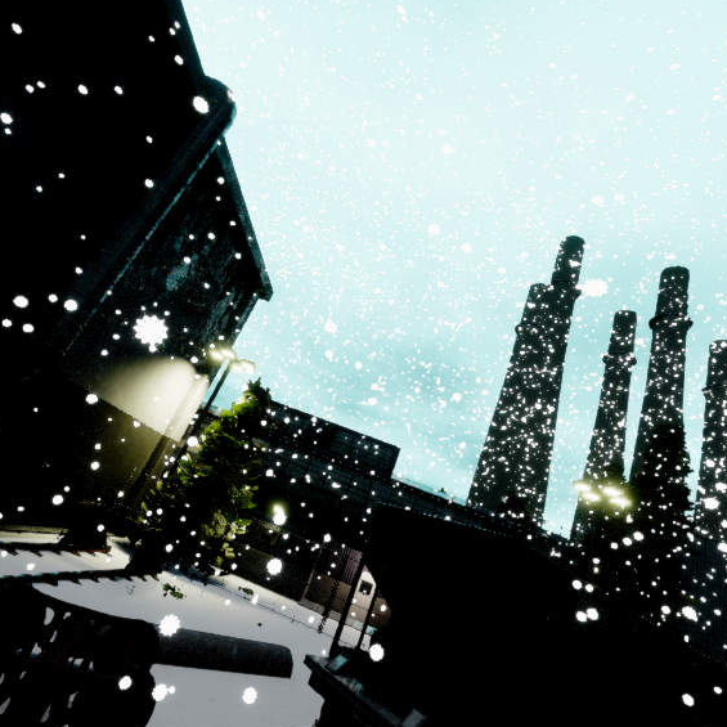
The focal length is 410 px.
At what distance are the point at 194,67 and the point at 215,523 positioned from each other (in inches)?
720

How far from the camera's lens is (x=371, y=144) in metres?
7.12

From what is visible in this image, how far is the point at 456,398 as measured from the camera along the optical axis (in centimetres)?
866

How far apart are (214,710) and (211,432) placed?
1507 centimetres

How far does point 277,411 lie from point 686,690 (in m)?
23.8

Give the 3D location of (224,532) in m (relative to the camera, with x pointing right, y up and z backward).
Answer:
(-6.21, -7.55, -18.06)

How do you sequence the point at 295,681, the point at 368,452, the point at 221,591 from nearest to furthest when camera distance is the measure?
1. the point at 295,681
2. the point at 221,591
3. the point at 368,452

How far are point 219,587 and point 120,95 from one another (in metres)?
18.3

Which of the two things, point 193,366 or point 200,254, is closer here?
point 200,254

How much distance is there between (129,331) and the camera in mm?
16392

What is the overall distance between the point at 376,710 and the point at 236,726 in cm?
328

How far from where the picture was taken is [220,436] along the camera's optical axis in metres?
20.2

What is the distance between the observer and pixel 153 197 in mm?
12977

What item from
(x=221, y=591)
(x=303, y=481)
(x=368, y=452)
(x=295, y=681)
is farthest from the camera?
(x=368, y=452)

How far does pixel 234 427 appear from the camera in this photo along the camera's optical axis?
69.3 ft

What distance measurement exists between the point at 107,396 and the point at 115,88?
10.7 m

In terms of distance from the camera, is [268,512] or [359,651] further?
[268,512]

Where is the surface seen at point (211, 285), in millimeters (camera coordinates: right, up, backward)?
(-7875, 3986, -21344)

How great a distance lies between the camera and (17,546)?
37.2ft

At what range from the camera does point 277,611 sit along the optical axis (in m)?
17.3

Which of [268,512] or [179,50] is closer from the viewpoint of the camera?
[179,50]

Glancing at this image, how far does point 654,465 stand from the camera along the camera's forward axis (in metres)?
29.8

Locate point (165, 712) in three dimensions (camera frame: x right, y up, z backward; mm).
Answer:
(-3351, -5897, -6749)
